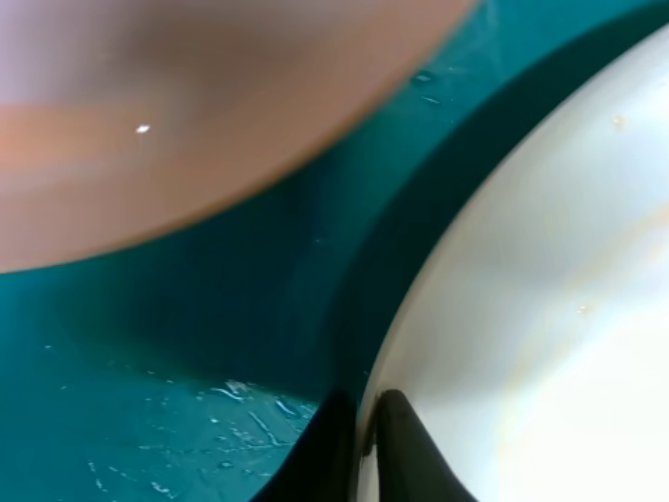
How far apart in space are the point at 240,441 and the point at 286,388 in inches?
0.67

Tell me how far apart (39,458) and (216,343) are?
4.7 cm

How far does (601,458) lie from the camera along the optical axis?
110mm

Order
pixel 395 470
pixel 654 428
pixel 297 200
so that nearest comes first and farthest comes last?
1. pixel 395 470
2. pixel 297 200
3. pixel 654 428

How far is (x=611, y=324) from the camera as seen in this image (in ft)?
0.322

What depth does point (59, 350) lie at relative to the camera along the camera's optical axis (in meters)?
0.094

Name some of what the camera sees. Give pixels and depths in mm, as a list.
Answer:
- tray (128, 391): 98 mm
- smeared white plate (615, 265): 94 mm

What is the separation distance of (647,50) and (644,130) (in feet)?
0.048

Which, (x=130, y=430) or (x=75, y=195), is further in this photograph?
(x=130, y=430)

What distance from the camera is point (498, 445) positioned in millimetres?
105

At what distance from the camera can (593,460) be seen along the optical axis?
11.0cm

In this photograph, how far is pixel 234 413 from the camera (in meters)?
0.101

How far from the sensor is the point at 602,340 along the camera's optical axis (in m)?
0.099

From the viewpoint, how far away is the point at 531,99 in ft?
0.277

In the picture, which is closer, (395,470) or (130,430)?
(395,470)

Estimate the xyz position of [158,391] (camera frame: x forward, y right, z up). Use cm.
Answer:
(9.8, -3.7, -3.0)

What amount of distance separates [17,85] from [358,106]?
5.6cm

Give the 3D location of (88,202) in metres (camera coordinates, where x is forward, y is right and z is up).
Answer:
(0.075, -0.039, 0.008)
